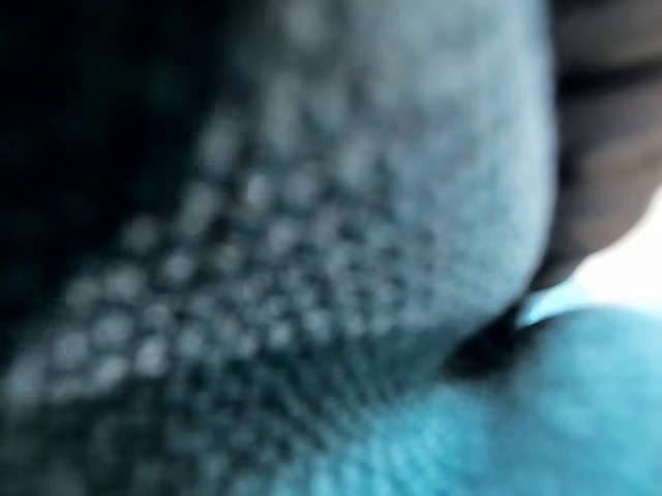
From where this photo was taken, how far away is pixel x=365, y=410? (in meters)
Approx. 0.044 m.
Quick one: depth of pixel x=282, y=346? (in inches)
Approx. 1.5 in.
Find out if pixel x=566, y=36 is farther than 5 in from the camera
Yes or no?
No.
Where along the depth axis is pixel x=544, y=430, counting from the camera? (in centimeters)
Approx. 6.7 cm.
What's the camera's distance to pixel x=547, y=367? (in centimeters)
Approx. 6.1 cm.
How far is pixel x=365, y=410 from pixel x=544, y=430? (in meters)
Approx. 0.047 m.
